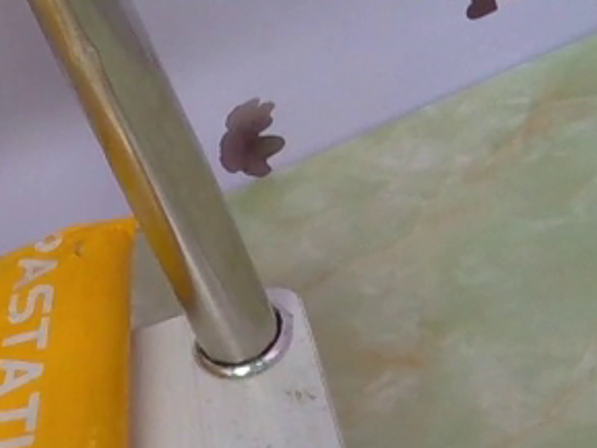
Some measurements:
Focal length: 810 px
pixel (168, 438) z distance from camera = 227 mm
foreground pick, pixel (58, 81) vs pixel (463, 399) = pixel (463, 399)
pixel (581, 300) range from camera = 308 mm
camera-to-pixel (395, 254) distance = 347 mm
